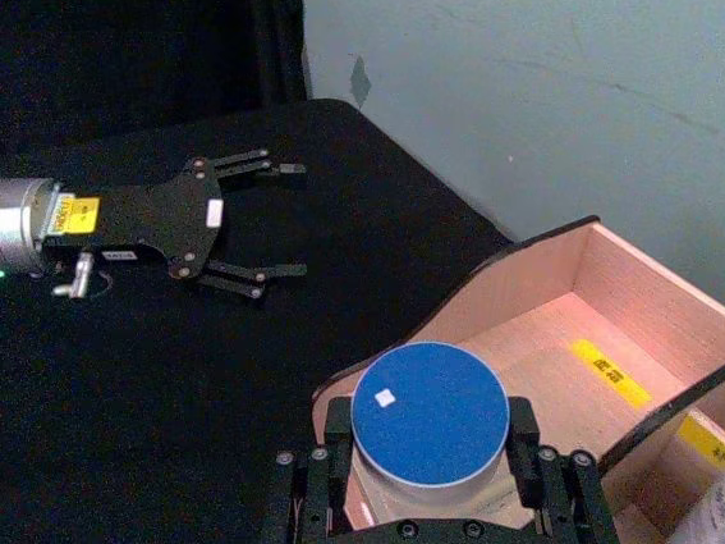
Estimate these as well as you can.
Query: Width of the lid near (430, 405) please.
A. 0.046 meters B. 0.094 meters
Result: A
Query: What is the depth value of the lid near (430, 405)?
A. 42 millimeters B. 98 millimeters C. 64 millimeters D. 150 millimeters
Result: D
